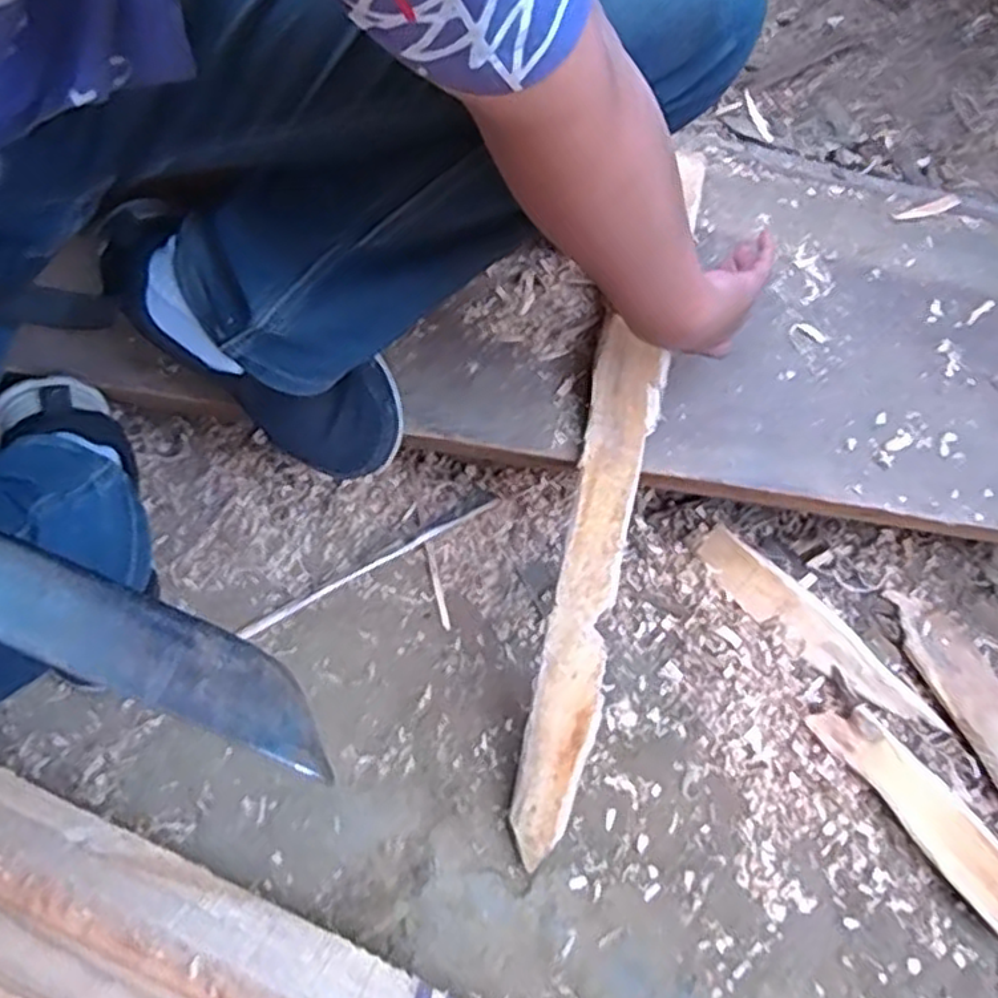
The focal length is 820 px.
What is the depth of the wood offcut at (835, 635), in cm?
80.2
